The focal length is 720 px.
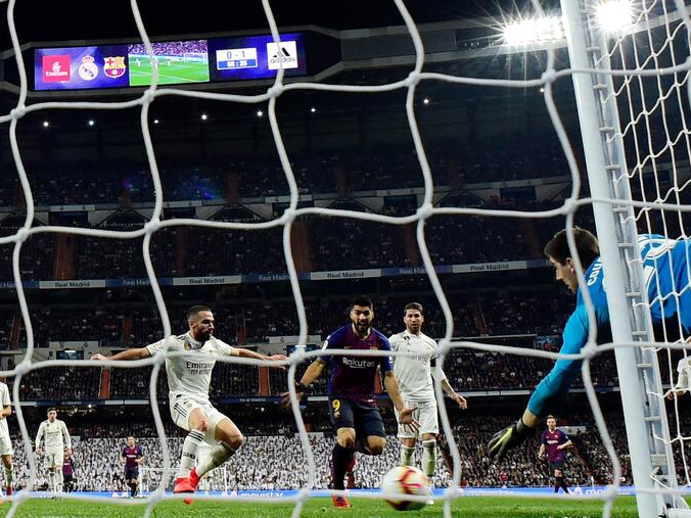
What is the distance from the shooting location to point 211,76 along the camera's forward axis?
82.0 feet

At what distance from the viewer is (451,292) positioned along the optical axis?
28.7m

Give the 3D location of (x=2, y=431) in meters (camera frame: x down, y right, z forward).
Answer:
(2.43, -4.83, 10.08)

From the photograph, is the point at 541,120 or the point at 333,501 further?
the point at 541,120

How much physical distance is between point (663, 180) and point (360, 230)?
12.0m

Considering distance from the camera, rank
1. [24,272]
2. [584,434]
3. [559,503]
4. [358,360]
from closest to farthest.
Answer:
[358,360], [559,503], [584,434], [24,272]

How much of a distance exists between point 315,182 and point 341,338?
80.6 ft

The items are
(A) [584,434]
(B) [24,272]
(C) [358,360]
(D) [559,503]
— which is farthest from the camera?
(B) [24,272]

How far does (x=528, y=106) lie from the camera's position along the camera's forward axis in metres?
29.2

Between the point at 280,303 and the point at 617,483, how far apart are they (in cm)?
2721

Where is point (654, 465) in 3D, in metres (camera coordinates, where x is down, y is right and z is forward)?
(0.80, 1.20, 2.78)

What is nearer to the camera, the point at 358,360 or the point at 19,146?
the point at 358,360

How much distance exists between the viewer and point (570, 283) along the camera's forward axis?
151 inches

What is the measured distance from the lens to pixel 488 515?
258 inches

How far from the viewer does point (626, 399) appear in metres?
2.81

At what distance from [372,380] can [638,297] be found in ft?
13.1

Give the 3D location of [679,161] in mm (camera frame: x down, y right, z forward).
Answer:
(-3668, 12608, 27031)

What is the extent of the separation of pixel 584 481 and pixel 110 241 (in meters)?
19.9

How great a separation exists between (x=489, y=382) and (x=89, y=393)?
46.0 feet

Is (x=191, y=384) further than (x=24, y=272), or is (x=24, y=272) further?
(x=24, y=272)

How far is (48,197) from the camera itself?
98.7ft

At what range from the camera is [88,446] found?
23.3 meters

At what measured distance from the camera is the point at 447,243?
92.7 ft
